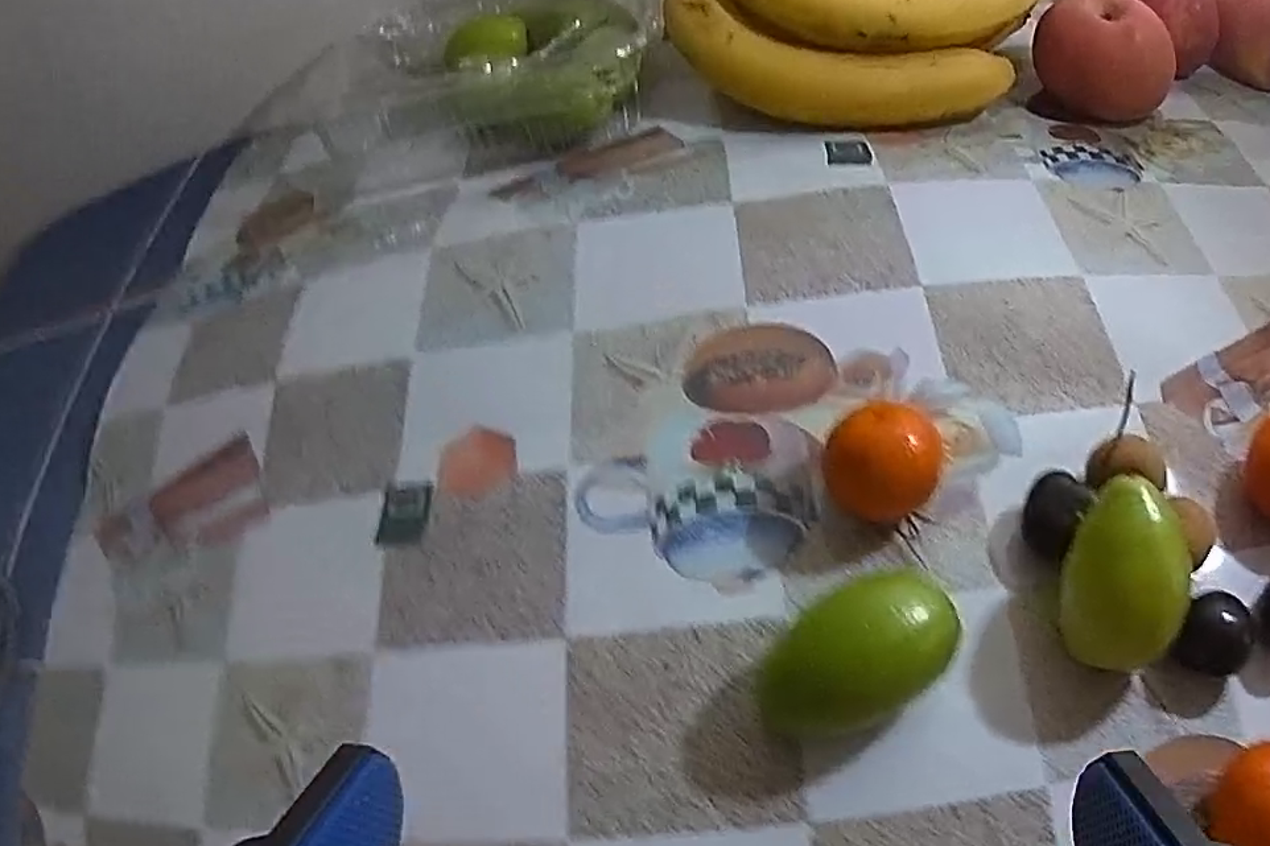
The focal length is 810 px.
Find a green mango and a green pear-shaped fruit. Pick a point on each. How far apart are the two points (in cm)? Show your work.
Green mango: at (874, 642), depth ≈ 19.7 cm
Green pear-shaped fruit: at (1130, 564), depth ≈ 19.1 cm
Difference in the image plane ≈ 7.0 cm
Depth difference = 19.7 − 19.1 = 0.6 cm
Distance = √(difference in the image plane² + depth difference²) = √(7.0² + 0.6²) = 7.0 cm
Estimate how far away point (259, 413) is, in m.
0.298
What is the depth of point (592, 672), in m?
0.235
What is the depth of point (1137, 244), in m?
0.298
